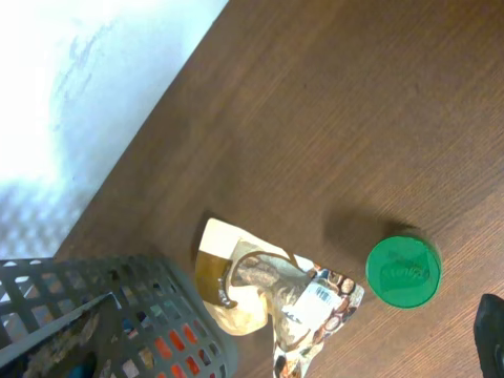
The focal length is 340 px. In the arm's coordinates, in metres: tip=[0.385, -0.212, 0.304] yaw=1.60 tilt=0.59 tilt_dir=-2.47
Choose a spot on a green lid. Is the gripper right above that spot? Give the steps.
Green lid: at (403, 267)
Going straight down, the gripper lands at: (397, 234)
Gap right in the picture ≈ 0.005 m
Gap up in the picture ≈ -0.028 m
Picture right, in the arm's axes = (cos(yaw), sin(yaw)) = (cos(1.60), sin(1.60)) = (-0.029, 1.000)
Picture up, in the arm's axes = (-sin(yaw), cos(yaw)) = (-1.000, -0.029)
Move = gap right × picture right + gap up × picture up = 0.005 × (-0.029, 1.000) + (-0.028) × (-1.000, -0.029) = (0.028, 0.006) m
Target = tip + move = (0.385, -0.212) + (0.028, 0.006) = (0.413, -0.206) m
Distance to move = √(0.028² + 0.006²) = 0.029 m
Lined up (within 0.02 m)? 0.029 ≥ 0.02, so no
